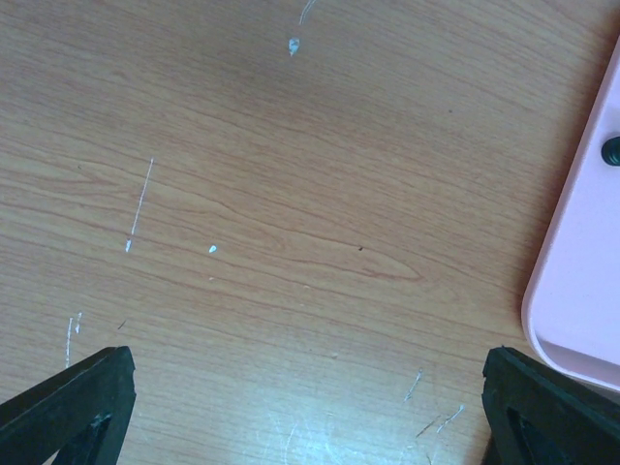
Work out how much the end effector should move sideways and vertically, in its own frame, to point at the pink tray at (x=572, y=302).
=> right: 14.7 centimetres, down: 5.1 centimetres
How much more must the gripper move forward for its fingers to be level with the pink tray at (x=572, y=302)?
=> approximately 10.2 centimetres
